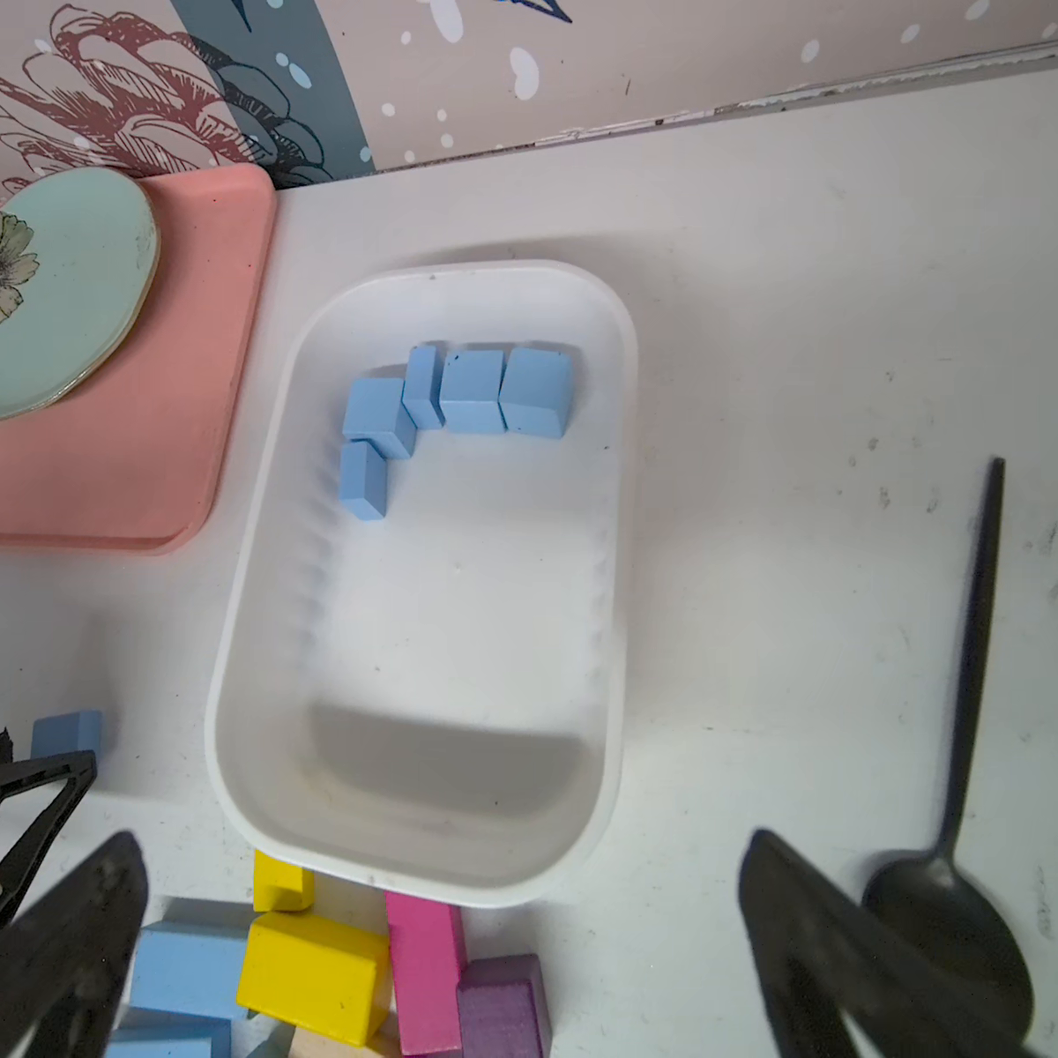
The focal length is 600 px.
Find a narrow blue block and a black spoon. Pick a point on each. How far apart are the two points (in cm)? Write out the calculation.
Narrow blue block: pixel (374, 420), depth ≈ 30.5 cm
Black spoon: pixel (920, 894), depth ≈ 21.3 cm
Difference across the image ≈ 26.9 cm
Depth difference = 30.5 - 21.3 = 9.2 cm
Total distance = sqrt(difference across the image^2 + depth difference^2) = sqrt(26.9^2 + 9.2^2) = 28.4 cm
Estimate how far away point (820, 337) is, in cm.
29.3
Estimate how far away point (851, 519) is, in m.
0.264
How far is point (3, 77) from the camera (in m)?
0.400
